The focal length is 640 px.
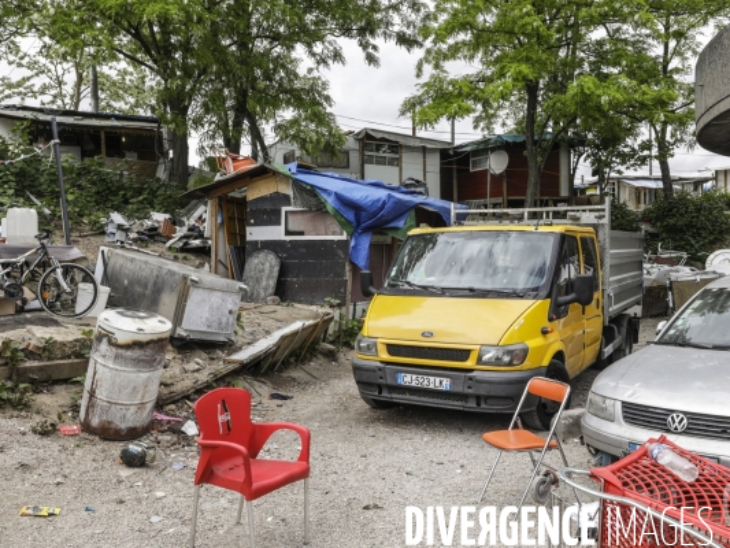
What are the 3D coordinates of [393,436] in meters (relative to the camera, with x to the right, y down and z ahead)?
(0.28, 1.61, 6.32)

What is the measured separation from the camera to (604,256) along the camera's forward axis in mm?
8189

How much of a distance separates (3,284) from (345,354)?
5.18m

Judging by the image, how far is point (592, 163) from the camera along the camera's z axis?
88.8 feet

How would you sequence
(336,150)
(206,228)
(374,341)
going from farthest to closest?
1. (336,150)
2. (206,228)
3. (374,341)

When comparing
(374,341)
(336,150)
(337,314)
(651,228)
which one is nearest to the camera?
(374,341)

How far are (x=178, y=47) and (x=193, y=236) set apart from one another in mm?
7435

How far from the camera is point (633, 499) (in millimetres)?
2319

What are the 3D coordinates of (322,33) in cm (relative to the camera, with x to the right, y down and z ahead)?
(-140, -790, 2093)

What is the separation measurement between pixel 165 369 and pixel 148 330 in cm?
175

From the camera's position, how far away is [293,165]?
41.0ft

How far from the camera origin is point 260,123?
22048mm

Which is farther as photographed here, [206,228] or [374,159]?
[374,159]

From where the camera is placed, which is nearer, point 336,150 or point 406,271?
point 406,271

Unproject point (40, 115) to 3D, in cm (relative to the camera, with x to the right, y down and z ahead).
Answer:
(-1067, -520, 2072)

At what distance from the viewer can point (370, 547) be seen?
395cm

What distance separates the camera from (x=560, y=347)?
652 cm

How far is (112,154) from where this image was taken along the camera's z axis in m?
24.0

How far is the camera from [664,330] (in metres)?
5.62

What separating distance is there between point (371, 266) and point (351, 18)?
11.6 metres

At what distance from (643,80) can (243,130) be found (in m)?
12.3

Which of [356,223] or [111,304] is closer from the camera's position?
[111,304]

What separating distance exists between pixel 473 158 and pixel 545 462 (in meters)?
24.8
